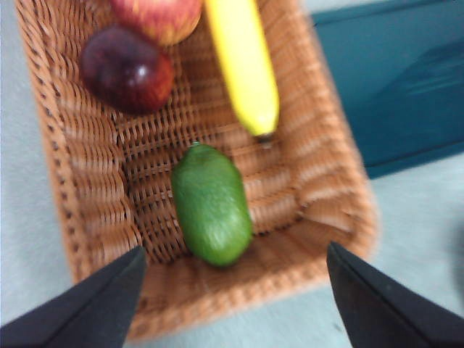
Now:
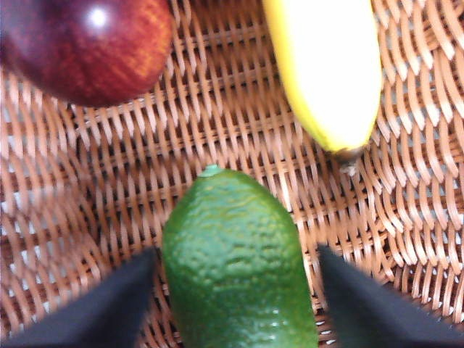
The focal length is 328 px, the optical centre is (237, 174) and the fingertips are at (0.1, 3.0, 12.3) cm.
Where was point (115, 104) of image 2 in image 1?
[143, 115]
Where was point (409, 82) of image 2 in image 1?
[295, 102]
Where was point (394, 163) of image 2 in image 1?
[294, 146]
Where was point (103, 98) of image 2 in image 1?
[142, 109]
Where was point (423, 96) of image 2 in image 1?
[301, 109]
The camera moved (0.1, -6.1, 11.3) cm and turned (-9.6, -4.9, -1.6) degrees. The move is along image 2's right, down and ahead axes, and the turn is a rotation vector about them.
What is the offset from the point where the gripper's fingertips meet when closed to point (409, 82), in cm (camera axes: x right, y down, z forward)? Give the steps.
Same point in image 1: (295, 102)
Lens distortion: small
With the camera's turn undone = (295, 102) rotated by (9.6, 4.9, 1.6) degrees = (331, 42)
Disparity in x = 331 − 409 = -78 px
Pixels from centre = 331 − 237 = 94 px
Depth = (focal length × move right − pixels from centre × move ahead) / disparity = (328 × 0.1 − 94 × 11.3) / (-78) = (32.8 − 1062.2) / (-78) = -1029.4 / (-78) = 13.2 cm
Right of the camera = (x − centre x) × depth / focal length = (409 − 237) × 13.2 / 328 = 6.9 cm
Down from the camera = (y − centre y) × depth / focal length = (82 − 174) × 13.2 / 328 = -3.7 cm
From the fingertips = (right, down, depth) − fingertips = (6.9, -3.7, 13.2) − (0.1, 3.0, 12.3) = (6.8, -6.7, 0.9) cm
Between the fingers? no
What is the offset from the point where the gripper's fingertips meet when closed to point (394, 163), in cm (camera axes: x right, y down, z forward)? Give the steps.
Same point in image 1: (294, 146)
Lens distortion: small
With the camera's turn undone = (294, 146) rotated by (9.6, 4.9, 1.6) degrees = (327, 90)
Disparity in y = 90 − 163 = -73 px
Pixels from centre = 90 − 174 = -84 px
Depth = (focal length × move down − pixels from centre × move ahead) / disparity = (328 × (-6.1) − (-84) × 11.3) / (-73) = (-2000.8 − (-949.2)) / (-73) = -1051.6 / (-73) = 14.4 cm
Right of the camera = (x − centre x) × depth / focal length = (394 − 237) × 14.4 / 328 = 6.9 cm
Down from the camera = (y − centre y) × depth / focal length = (163 − 174) × 14.4 / 328 = -0.5 cm
From the fingertips = (right, down, depth) − fingertips = (6.9, -0.5, 14.4) − (0.1, 3.0, 12.3) = (6.8, -3.5, 2.1) cm
Between the fingers? no
